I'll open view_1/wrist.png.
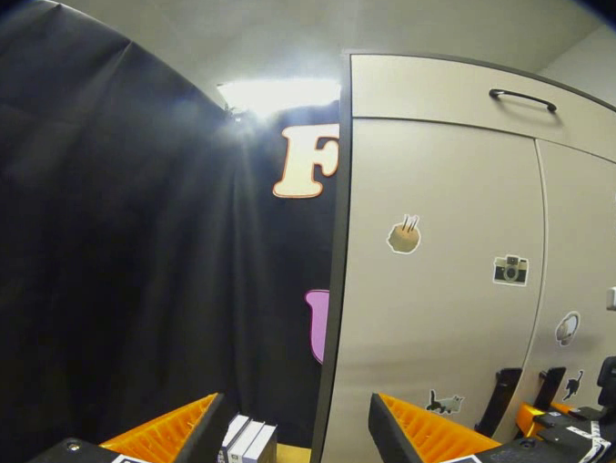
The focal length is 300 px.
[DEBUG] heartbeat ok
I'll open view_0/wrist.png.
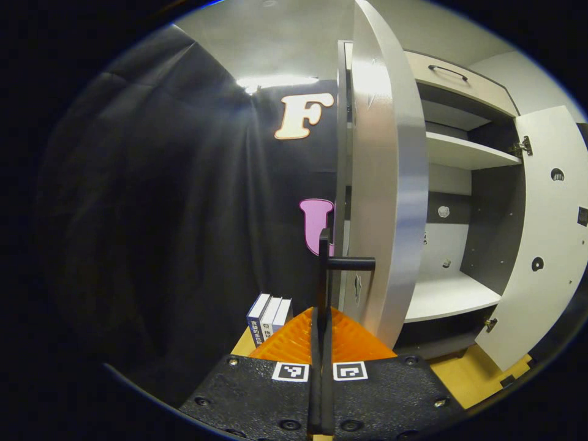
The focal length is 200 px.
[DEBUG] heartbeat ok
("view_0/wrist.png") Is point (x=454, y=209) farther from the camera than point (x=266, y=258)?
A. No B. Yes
A. No

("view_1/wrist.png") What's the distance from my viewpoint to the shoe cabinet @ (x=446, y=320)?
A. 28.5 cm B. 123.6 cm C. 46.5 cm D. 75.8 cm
A. 28.5 cm

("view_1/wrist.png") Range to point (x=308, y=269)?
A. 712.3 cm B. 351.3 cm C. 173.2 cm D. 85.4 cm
D. 85.4 cm

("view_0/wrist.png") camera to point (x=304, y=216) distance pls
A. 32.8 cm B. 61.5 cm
B. 61.5 cm

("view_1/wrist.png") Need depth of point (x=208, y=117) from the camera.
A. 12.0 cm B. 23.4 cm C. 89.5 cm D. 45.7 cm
C. 89.5 cm

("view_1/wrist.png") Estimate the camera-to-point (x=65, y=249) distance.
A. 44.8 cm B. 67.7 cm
A. 44.8 cm

